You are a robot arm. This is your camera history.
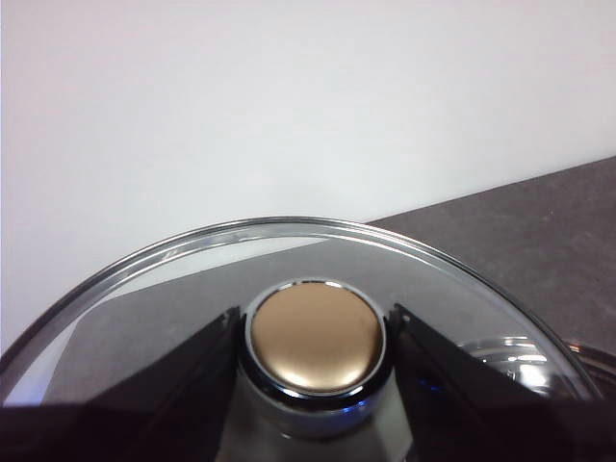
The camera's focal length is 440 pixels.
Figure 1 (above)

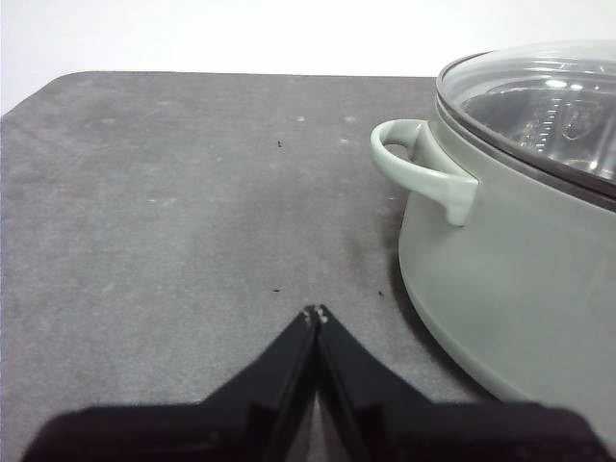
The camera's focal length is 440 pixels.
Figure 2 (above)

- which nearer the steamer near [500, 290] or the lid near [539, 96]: the steamer
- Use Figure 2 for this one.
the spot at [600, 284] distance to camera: 165 millimetres
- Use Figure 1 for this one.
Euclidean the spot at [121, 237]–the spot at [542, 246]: 710 millimetres
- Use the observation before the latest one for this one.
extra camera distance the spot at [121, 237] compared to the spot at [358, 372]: 667 millimetres
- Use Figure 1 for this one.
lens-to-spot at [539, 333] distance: 184 millimetres
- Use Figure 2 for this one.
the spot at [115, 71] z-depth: 724 millimetres
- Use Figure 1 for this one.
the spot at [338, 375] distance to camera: 107 millimetres
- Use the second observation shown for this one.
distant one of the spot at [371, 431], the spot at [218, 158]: the spot at [218, 158]
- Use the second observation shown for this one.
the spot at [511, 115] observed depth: 308 millimetres
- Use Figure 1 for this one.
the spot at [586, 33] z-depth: 725 millimetres
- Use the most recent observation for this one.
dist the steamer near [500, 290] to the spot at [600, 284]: 42 millimetres
